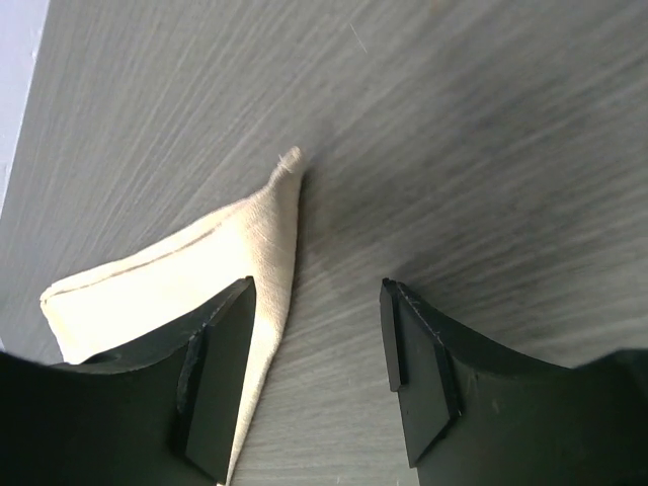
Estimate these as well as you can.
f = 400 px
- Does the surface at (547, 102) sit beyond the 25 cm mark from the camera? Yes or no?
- no
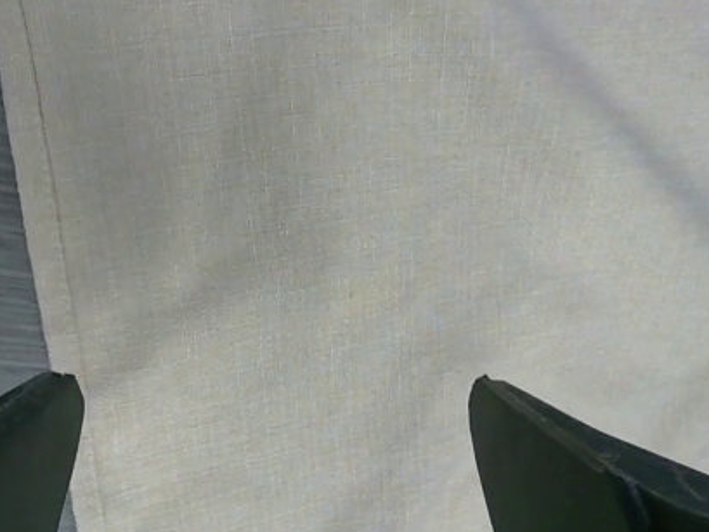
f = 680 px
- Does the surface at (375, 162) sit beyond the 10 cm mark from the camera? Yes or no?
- yes
